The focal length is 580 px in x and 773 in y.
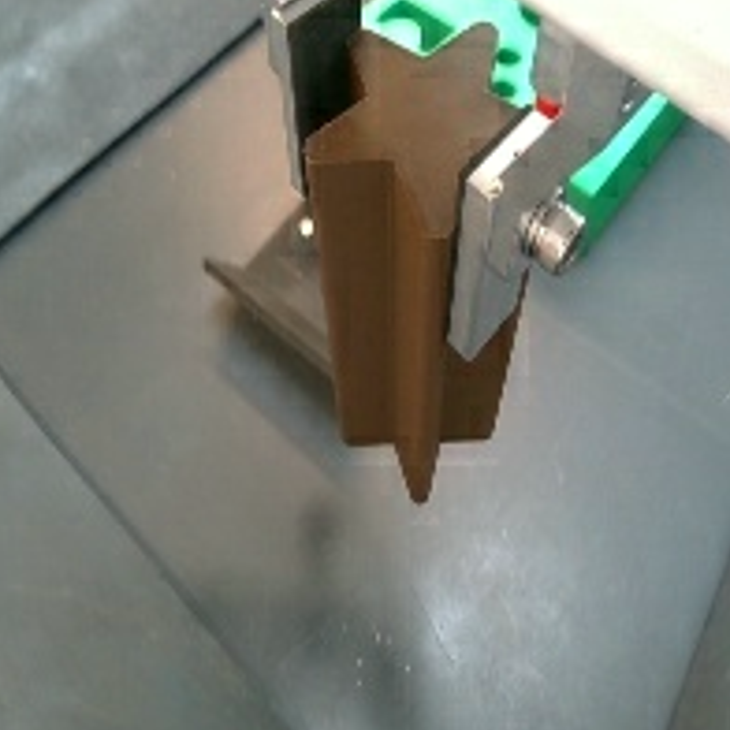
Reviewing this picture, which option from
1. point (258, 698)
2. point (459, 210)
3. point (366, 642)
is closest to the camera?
point (459, 210)

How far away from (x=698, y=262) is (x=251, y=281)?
0.312 meters

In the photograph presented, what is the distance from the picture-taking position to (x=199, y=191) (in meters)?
0.465

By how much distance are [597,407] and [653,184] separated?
16.7 cm

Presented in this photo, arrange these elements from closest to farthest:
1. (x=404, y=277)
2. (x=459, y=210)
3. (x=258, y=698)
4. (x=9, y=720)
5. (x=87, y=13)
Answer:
(x=459, y=210) < (x=404, y=277) < (x=9, y=720) < (x=258, y=698) < (x=87, y=13)

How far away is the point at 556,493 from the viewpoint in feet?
1.099

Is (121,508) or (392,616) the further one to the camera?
(121,508)

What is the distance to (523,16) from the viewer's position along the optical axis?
0.460m

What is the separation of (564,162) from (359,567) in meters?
0.250

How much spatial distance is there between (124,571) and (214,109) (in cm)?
32.4

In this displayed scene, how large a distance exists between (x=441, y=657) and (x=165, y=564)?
158 mm

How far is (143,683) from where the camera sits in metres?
0.263

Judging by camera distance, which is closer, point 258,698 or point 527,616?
point 258,698

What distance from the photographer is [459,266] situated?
4.55 inches

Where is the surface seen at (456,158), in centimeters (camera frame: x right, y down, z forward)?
(1.8, -3.1, 11.6)

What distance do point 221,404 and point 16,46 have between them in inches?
11.57

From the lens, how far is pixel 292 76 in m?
0.136

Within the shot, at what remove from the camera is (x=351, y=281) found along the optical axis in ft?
0.472

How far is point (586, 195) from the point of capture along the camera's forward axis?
37.2 centimetres

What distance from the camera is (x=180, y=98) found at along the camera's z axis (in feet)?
1.710

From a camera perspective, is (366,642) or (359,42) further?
(366,642)

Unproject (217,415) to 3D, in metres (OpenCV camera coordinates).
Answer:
(-0.094, 0.024, 0.372)

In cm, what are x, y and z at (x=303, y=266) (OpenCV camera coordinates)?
(-4.4, -5.3, 41.3)
